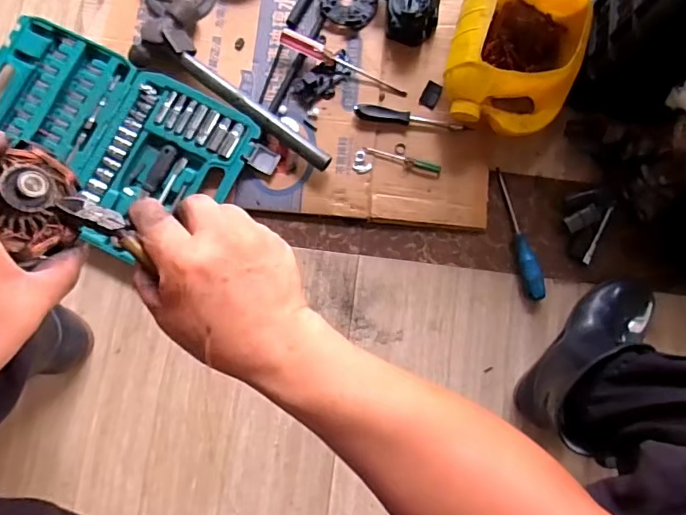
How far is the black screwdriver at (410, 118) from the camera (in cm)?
71.8
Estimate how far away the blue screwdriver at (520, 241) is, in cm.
72.0
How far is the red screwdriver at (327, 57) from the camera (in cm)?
73.2
